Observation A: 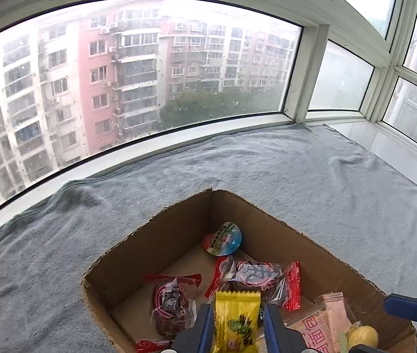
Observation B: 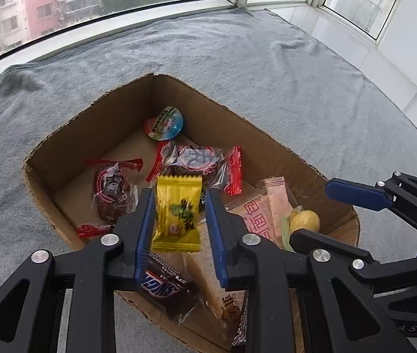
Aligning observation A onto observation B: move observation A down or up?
Up
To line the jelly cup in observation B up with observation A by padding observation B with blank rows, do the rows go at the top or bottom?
Top
